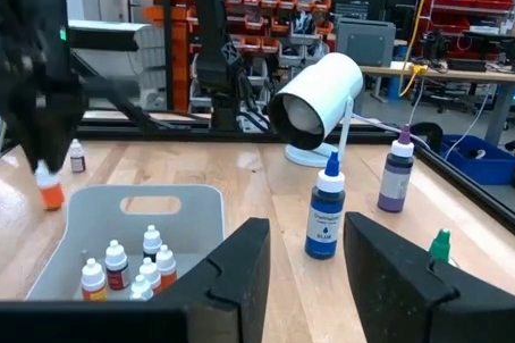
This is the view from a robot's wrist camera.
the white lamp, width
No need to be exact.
12 centimetres
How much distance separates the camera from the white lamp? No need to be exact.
52 centimetres
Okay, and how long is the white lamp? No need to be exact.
18 centimetres
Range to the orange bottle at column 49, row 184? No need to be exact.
41 centimetres
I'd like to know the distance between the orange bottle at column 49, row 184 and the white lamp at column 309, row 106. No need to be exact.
34 centimetres
